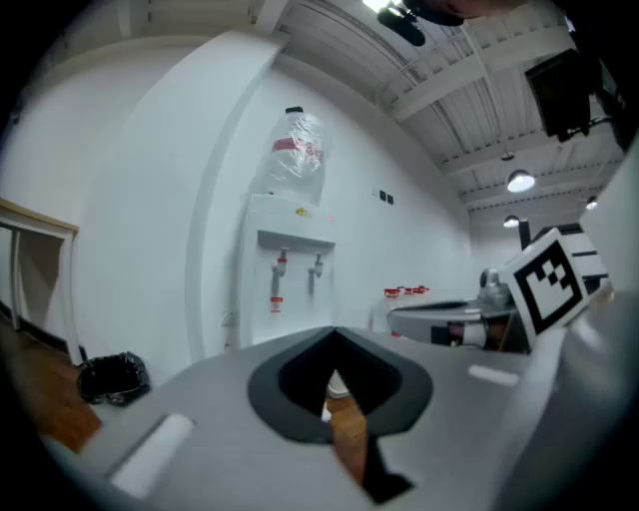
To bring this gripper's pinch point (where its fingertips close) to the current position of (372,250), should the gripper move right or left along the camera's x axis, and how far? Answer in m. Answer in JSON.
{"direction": "right", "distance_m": 0.392}

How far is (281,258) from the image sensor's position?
0.347m

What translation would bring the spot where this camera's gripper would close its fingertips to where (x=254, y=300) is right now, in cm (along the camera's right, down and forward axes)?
(-18.0, 6.4, 23.3)

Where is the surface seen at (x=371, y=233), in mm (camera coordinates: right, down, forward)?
(398, -171, 1196)

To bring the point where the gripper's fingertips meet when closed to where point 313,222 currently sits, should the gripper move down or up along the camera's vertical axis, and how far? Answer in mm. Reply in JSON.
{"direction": "up", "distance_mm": 144}

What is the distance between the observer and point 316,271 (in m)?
0.407

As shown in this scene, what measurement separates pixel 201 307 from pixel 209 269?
0.581ft

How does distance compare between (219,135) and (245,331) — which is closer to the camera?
(245,331)

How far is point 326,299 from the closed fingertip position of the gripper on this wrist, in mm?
357

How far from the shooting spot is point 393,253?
1.340 meters

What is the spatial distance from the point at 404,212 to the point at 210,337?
1.961 meters

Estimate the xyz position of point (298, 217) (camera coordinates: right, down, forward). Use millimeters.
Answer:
(-69, -99, 395)

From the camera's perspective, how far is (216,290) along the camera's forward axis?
584 mm

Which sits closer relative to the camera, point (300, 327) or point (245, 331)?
point (245, 331)

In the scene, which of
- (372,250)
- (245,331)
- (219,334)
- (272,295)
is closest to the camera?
(245,331)

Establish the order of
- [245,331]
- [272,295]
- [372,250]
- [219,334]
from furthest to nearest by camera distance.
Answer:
[372,250], [219,334], [272,295], [245,331]

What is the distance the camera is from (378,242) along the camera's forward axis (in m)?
1.231

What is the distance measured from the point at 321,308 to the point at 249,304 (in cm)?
21.9

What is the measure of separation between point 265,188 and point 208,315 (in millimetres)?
606

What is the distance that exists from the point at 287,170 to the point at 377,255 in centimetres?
99.9

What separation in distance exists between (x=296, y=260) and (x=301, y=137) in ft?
1.458

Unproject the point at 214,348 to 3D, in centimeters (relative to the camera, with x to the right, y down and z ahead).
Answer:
(-51.1, 44.6, 54.0)

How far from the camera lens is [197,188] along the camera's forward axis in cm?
38.8

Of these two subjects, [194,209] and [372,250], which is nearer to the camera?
[194,209]

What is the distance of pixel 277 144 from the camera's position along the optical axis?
0.450 meters

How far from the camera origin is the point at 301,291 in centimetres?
42.1

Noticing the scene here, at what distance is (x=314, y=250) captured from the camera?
45.1cm
